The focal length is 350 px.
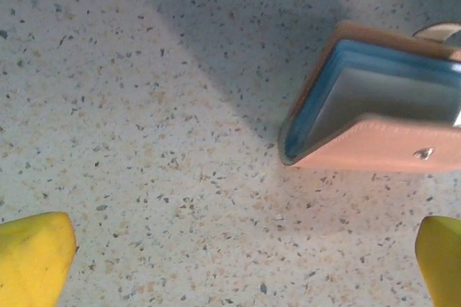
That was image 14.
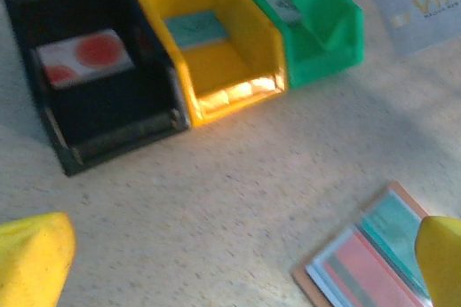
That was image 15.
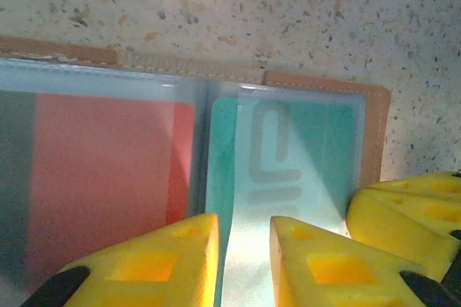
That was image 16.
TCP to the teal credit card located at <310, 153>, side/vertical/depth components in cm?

Move the gripper 2.2 centimetres right, 0.8 centimetres up and 2.7 centimetres forward.

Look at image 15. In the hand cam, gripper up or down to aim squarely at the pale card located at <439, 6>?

Nudge it up.

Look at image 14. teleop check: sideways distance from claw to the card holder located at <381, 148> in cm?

About 6.2 centimetres right.

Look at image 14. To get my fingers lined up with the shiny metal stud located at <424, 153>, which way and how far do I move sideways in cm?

That's 8.4 centimetres right.

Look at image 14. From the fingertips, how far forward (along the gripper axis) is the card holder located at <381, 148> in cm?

Something like 6.5 centimetres.

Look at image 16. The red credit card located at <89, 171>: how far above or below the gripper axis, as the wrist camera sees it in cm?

Jog 2.3 centimetres up.

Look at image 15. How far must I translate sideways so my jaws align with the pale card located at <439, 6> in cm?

My estimate is 13.9 centimetres right.

